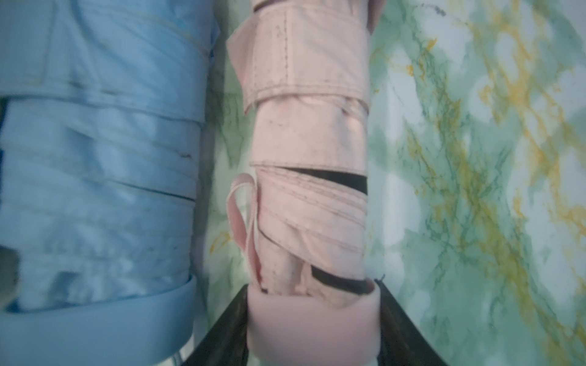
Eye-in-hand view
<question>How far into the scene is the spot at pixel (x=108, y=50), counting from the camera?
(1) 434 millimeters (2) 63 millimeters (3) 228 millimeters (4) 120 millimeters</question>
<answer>2</answer>
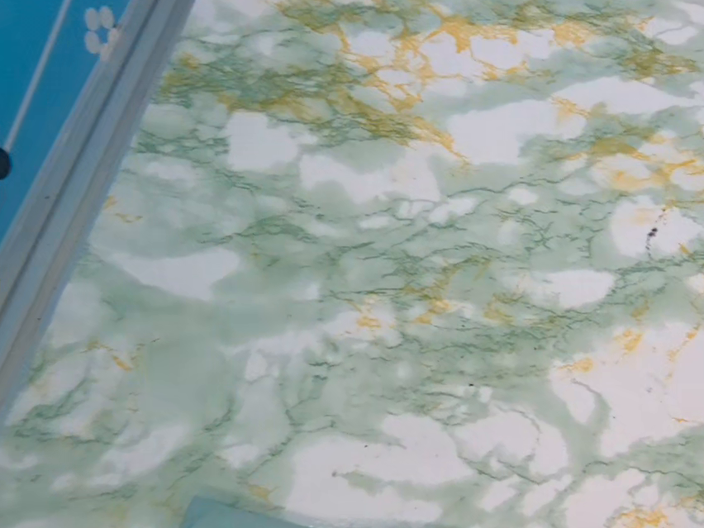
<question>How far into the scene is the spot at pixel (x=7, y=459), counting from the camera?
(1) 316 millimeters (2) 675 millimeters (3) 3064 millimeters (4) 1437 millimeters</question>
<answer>1</answer>
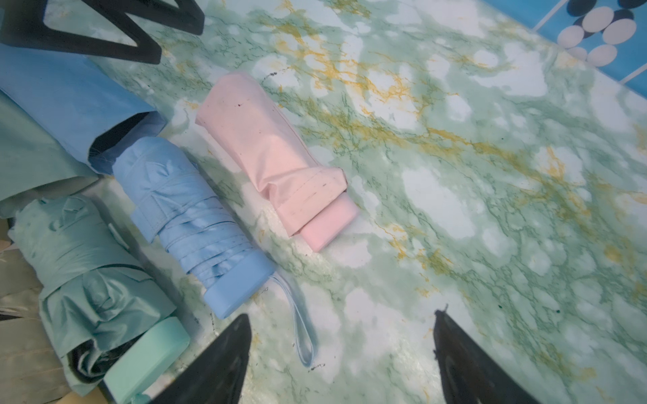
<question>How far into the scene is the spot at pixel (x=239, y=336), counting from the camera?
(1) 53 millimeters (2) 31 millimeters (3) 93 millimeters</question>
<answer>3</answer>
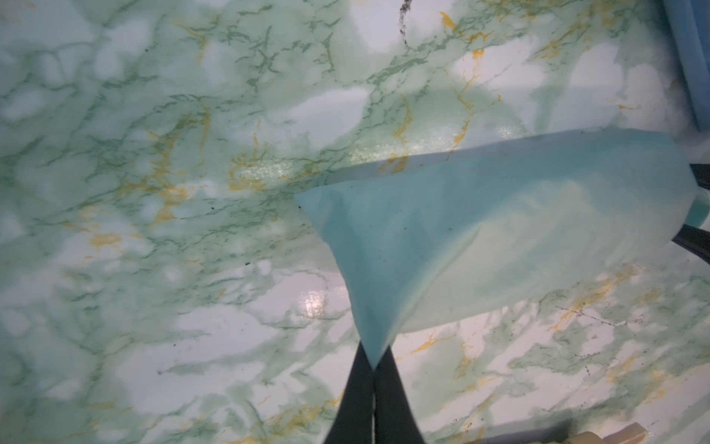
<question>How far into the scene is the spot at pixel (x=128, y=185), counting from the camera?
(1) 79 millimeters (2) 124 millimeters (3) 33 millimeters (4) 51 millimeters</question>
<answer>2</answer>
